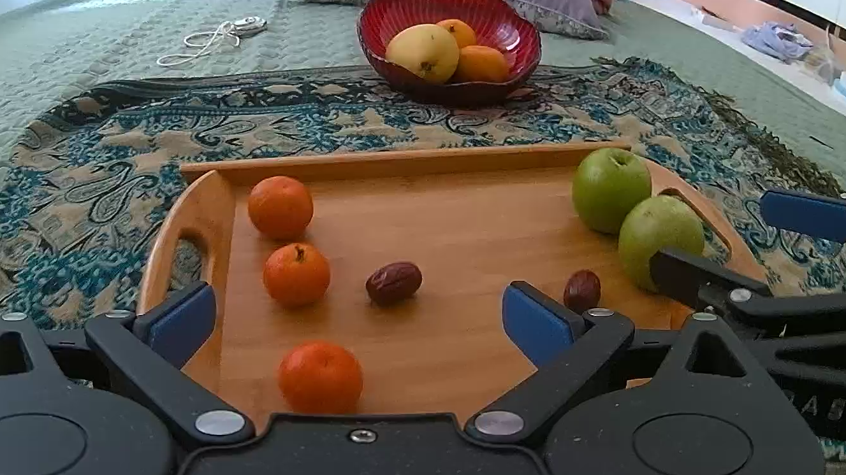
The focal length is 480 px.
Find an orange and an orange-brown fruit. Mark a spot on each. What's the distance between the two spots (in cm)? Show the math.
Orange: pixel (320, 376), depth ≈ 17.7 cm
Orange-brown fruit: pixel (295, 276), depth ≈ 23.2 cm
Gap across the image ≈ 3.4 cm
Depth gap = 23.2 - 17.7 = 5.5 cm
Distance = √(gap across the image² + depth gap²) = √(3.4² + 5.5²) = 6.5 cm
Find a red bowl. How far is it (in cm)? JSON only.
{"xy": [426, 2], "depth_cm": 57.6}
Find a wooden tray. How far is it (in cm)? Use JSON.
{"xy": [483, 218], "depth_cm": 31.0}
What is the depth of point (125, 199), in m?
0.325
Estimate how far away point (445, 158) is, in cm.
35.0
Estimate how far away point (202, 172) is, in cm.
32.6
